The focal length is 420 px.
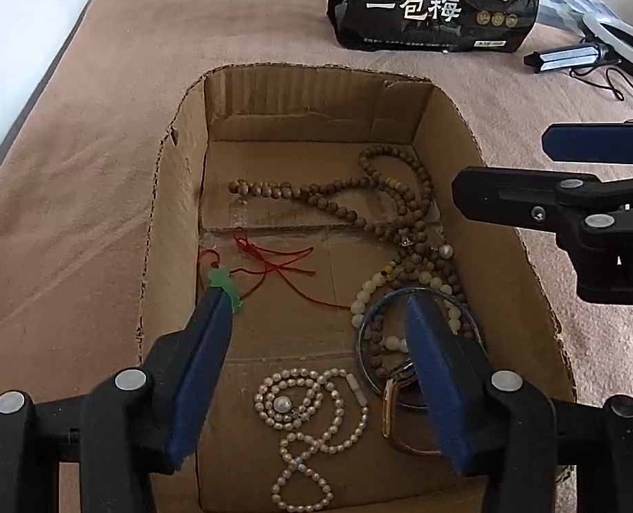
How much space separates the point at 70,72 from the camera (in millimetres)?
325

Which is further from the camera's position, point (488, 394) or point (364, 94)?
point (364, 94)

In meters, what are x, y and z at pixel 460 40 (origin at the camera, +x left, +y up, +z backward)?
(-0.160, 0.233, -0.400)

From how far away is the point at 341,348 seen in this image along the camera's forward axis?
220 mm

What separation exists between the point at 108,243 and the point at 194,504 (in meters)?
0.161

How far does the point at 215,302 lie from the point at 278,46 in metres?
0.346

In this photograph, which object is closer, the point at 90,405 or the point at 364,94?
the point at 90,405

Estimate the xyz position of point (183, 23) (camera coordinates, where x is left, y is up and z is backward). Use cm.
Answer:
(14.6, 24.7, -38.9)

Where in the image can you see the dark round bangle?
[368, 314]

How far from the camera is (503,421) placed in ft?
0.231

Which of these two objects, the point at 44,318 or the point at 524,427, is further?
the point at 44,318

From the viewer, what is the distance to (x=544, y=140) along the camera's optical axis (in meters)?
0.182

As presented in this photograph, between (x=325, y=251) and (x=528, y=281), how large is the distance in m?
0.117

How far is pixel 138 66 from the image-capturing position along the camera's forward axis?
1.122 ft

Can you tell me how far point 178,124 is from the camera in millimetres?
220

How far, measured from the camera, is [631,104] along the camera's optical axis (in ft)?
1.377

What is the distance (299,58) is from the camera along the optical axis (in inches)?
14.56

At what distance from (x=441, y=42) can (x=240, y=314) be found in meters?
0.362
